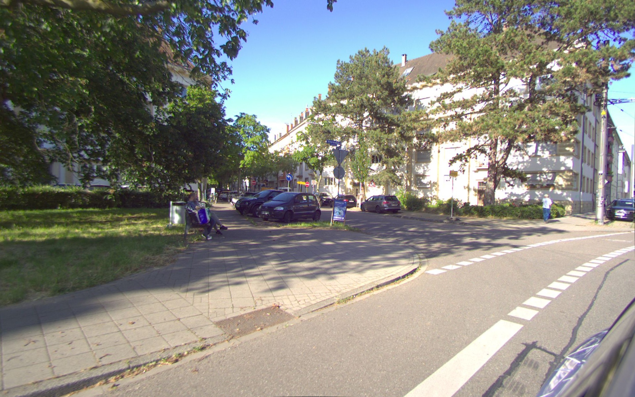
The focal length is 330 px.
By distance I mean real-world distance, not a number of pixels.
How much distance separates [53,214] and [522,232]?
69.4ft

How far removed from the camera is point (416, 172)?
4204 centimetres

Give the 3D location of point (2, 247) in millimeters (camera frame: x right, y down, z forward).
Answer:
(-6032, 982, 6373)

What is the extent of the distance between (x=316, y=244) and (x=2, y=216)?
48.3ft

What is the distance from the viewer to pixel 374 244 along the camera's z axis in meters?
10.1

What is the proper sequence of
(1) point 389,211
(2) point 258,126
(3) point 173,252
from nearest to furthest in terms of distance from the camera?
1. (3) point 173,252
2. (1) point 389,211
3. (2) point 258,126

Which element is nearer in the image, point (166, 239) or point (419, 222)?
point (166, 239)

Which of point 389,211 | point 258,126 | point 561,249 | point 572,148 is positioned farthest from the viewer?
point 258,126

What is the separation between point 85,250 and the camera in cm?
640

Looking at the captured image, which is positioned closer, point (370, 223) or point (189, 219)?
point (189, 219)

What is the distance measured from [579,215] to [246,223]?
27.4m

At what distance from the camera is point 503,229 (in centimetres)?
1555

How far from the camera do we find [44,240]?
743 cm

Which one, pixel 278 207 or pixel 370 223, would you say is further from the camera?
pixel 370 223

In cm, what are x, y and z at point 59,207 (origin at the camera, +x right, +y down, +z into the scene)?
(-1342, 64, 1738)

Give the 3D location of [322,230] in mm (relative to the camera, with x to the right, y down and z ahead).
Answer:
(375, 1351, 13055)

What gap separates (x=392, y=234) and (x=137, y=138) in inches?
397

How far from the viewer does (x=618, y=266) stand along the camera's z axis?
23.8 ft

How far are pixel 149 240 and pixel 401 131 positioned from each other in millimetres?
34968

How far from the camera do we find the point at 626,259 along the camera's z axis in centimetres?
804

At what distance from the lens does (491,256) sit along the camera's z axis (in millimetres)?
8392

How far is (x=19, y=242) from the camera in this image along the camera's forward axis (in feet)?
23.8

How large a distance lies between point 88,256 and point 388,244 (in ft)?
25.5
